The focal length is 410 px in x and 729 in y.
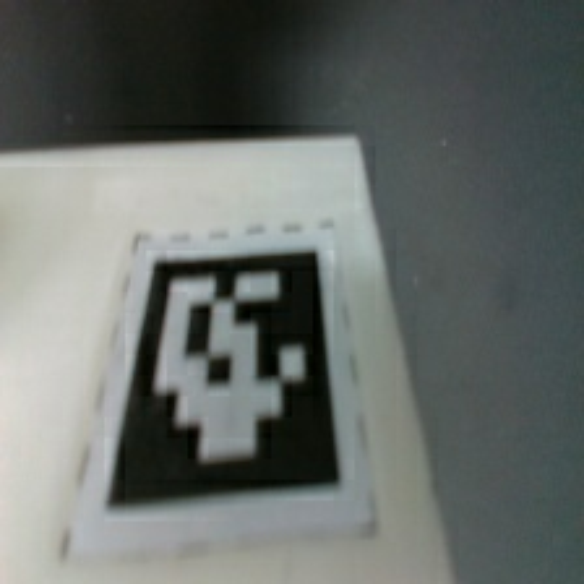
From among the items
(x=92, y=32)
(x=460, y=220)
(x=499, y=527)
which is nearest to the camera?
(x=92, y=32)

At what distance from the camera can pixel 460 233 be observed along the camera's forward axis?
0.418ft

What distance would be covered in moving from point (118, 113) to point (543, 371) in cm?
15.0

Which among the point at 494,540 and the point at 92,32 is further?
the point at 494,540

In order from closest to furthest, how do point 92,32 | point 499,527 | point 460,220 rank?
point 92,32, point 460,220, point 499,527

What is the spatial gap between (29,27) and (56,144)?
0.018 metres

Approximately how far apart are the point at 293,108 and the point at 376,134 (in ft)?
0.078

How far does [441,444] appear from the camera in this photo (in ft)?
0.541

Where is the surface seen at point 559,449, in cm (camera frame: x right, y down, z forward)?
(10.7, 3.7, 16.8)

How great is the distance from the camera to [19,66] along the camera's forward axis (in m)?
0.105

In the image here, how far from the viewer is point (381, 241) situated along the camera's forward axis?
12.8 cm

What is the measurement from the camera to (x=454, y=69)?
4.26 inches

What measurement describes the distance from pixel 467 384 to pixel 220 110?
0.343ft

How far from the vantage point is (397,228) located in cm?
12.6

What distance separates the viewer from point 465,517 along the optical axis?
0.604 ft

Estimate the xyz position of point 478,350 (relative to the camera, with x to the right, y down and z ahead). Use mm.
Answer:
(64, 13, 146)

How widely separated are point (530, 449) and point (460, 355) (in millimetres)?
48

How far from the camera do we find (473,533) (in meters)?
0.189

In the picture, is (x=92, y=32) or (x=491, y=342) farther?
(x=491, y=342)

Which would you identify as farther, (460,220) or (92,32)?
(460,220)

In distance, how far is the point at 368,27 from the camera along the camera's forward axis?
0.104 m

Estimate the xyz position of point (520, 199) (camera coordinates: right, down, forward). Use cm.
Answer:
(6.7, -1.5, 12.3)

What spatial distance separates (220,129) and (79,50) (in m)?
0.036
